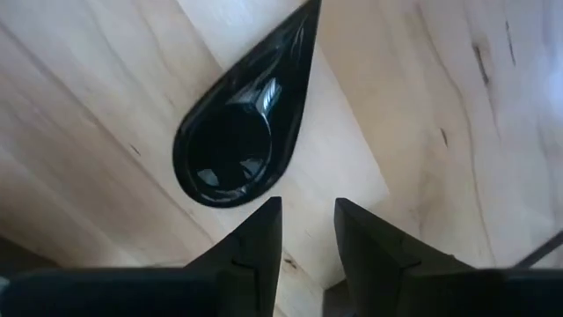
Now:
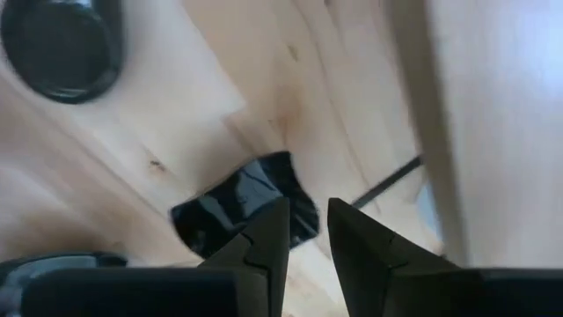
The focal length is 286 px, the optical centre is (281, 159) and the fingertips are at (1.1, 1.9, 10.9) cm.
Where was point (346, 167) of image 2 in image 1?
[478, 253]
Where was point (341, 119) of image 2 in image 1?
[481, 203]
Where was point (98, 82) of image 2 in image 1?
[255, 184]
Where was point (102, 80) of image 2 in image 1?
[262, 182]
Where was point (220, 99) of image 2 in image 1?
[364, 191]
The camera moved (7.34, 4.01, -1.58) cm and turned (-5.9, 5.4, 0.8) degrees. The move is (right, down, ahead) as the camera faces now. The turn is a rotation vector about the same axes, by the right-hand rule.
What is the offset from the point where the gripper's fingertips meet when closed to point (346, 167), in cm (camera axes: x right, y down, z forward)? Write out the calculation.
In image 1: (478, 253)
Lens distortion: small
With the camera's turn undone = (478, 253) rotated by (5.9, -5.4, -0.8) degrees = (437, 215)
Parallax in x = 437 - 346 = 91 px
Pixels from centre = 437 - 281 = 156 px
Depth = (focal length * move right - pixels from centre * move ahead) / parallax = (286 * 7.34 - 156 * (-1.58)) / 91 = (2099.24 - (-246.48)) / 91 = 2345.72 / 91 = 25.8 cm
Right of the camera = (x - centre x) * depth / focal length = (346 - 281) * 25.8 / 286 = 5.9 cm
Down from the camera = (y - centre y) * depth / focal length = (167 - 159) * 25.8 / 286 = 0.7 cm
Offset = (right, down, depth) - fingertips = (5.9, 0.7, 25.8) - (1.1, 1.9, 10.9) = (4.8, -1.2, 14.9) cm
Between the fingers? no
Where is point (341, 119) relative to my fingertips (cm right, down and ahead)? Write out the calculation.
In image 1: (481, 203)
Lens distortion: small
With the camera's turn undone = (481, 203) rotated by (5.9, -5.4, -0.8) degrees = (442, 169)
Parallax in x = 442 - 341 = 101 px
Pixels from centre = 442 - 281 = 161 px
Depth = (focal length * move right - pixels from centre * move ahead) / parallax = (286 * 7.34 - 161 * (-1.58)) / 101 = (2099.24 - (-254.38)) / 101 = 2353.62 / 101 = 23.3 cm
Right of the camera = (x - centre x) * depth / focal length = (341 - 281) * 23.3 / 286 = 4.9 cm
Down from the camera = (y - centre y) * depth / focal length = (119 - 159) * 23.3 / 286 = -3.3 cm
Offset = (right, down, depth) - fingertips = (4.9, -3.3, 23.3) - (1.1, 1.9, 10.9) = (3.8, -5.2, 12.4) cm
Between the fingers? no
